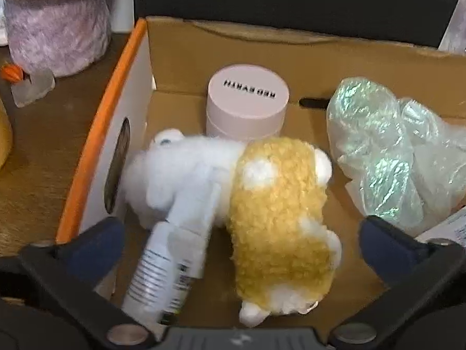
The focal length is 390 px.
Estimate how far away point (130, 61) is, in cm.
24.1
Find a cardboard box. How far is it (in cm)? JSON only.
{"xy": [169, 59], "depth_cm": 30.2}
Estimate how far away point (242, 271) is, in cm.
18.2
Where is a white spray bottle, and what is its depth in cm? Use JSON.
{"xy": [172, 260], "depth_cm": 17.2}
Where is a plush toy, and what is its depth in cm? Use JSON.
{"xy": [285, 255], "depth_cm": 17.9}
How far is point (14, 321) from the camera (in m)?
0.056
